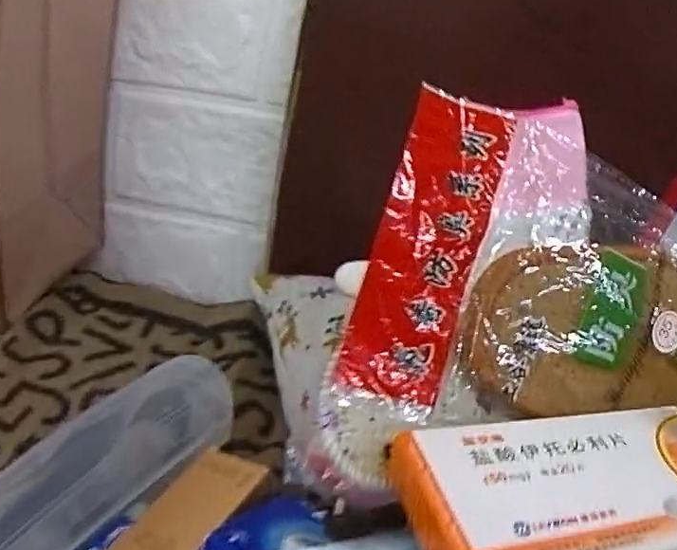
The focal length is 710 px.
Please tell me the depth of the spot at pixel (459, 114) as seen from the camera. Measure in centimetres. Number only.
23.4
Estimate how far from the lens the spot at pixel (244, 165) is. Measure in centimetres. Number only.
42.8
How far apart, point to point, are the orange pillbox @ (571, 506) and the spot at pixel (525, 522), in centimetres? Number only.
1.7
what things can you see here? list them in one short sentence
there's a medicine box, some clear plastic packaging with a red strip, a brown item with a green label, a clear plastic container, a piece of brown card and a patterned cloth.
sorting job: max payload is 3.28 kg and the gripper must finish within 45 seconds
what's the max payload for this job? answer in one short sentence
the max payload is 3.28 kg.
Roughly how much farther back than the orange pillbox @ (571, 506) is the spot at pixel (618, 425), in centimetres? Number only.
3.6
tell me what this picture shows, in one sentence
a cluttered pile of packaged goods and plastic items sits on a patterned cloth, with a white brick-look panel and a dark brown surface behind it.
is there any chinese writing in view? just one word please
yes
